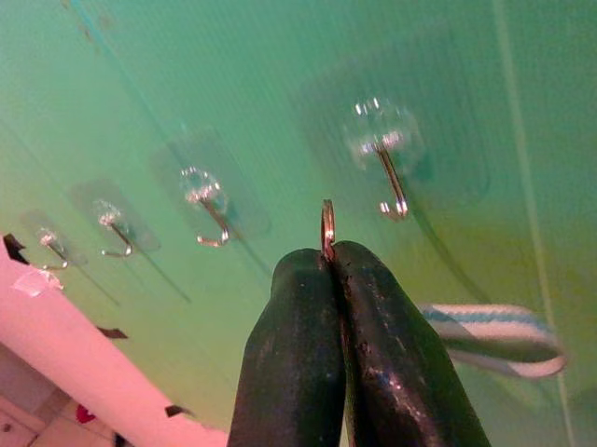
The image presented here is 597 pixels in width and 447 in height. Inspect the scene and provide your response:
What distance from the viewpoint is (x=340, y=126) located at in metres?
0.13

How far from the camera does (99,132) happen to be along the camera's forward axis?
0.606ft

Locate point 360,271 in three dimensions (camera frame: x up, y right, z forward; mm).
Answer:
(-11, 12, 76)

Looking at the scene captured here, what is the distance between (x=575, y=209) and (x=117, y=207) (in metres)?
0.22

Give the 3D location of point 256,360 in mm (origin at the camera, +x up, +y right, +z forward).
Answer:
(-23, -7, 61)

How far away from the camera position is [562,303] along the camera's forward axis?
5.31 inches

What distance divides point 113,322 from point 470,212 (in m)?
0.36

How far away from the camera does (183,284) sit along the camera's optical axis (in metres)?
0.25

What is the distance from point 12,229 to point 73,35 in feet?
0.81

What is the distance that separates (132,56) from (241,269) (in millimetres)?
115

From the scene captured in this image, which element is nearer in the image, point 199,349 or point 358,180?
point 358,180

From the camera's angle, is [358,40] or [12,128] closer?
[358,40]

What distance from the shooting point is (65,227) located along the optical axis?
27.4cm

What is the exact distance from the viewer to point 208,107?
144 mm

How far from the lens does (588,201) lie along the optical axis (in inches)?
4.27

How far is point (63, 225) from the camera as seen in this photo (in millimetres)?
273

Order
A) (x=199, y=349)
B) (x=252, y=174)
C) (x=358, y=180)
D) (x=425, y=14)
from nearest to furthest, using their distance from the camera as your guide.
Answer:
(x=425, y=14), (x=358, y=180), (x=252, y=174), (x=199, y=349)
